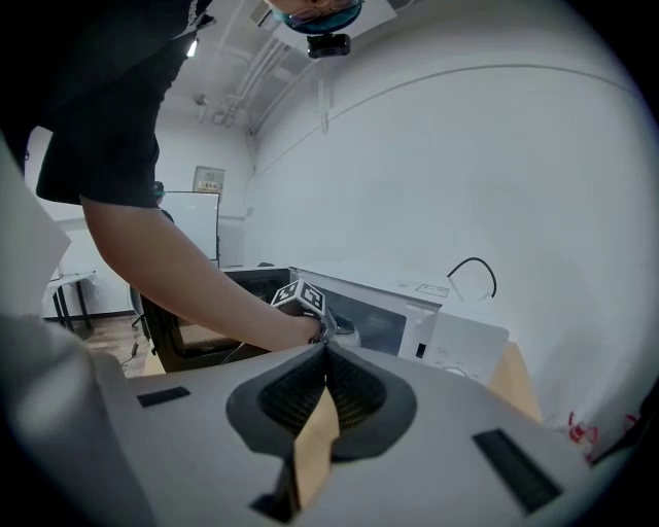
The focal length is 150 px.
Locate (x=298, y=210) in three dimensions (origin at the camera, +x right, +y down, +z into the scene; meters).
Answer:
(-0.267, -0.462, 1.296)

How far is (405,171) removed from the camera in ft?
2.199

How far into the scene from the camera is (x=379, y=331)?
1.507ft

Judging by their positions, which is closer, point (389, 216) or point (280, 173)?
point (389, 216)

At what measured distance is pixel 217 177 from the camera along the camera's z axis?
6.003 ft

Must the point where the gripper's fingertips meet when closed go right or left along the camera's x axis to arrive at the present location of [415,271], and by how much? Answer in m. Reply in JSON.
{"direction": "right", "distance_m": 0.417}

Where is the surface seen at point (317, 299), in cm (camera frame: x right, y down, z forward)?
(-2.1, 6.8, 29.1)

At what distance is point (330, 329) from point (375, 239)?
65.4cm

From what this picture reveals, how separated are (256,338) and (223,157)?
9.128 feet

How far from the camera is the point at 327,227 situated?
106.2cm

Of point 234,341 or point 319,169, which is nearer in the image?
point 234,341

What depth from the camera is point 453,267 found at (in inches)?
22.01

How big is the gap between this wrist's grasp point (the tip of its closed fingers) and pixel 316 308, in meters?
0.163

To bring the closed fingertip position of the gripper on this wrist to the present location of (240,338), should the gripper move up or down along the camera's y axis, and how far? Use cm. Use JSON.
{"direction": "down", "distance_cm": 5.4}

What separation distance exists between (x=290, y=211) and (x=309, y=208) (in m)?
0.276

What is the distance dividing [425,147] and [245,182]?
8.025ft

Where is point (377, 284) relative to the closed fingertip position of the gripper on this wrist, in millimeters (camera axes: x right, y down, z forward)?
(86, -19, 137)

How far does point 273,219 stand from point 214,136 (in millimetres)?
1840

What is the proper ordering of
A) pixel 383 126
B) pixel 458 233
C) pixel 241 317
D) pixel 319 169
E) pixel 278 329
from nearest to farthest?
pixel 241 317, pixel 278 329, pixel 458 233, pixel 383 126, pixel 319 169

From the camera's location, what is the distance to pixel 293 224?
1.347 meters

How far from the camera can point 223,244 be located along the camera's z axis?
80.68 inches

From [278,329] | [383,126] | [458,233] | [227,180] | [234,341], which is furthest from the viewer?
[227,180]

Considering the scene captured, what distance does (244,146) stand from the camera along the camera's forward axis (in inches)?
77.34

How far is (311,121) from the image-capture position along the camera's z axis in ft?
3.731

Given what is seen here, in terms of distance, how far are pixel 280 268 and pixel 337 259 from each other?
678 millimetres

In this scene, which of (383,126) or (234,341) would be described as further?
(383,126)

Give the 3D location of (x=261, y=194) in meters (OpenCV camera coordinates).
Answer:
(-0.897, -0.921, 1.861)
